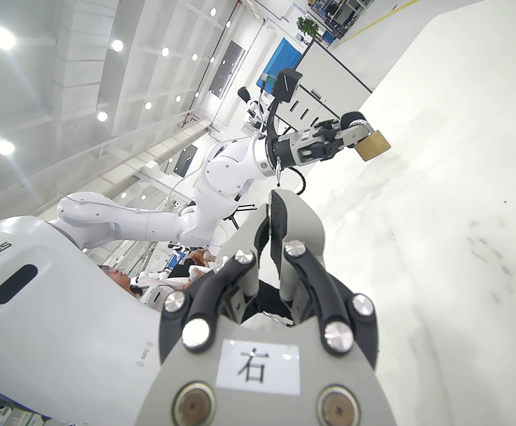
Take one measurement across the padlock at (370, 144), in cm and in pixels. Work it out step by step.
Real size ≈ 3.2 cm
Edges: (366, 137), (378, 155)
Apparent size = √((378 - 366)² + (155 - 137)²) = 22 px
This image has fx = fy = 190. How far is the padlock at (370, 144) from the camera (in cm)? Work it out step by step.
Distance = focal length × real size / apparent size = 190 × 3.2 / 22 = 27.6 cm
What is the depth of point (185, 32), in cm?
399.4
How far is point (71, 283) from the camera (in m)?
0.301
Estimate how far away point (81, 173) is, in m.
3.698
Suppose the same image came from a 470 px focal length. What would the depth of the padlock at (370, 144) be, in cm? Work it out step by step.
Distance = focal length × real size / apparent size = 470 × 3.2 / 22 = 68.4 cm
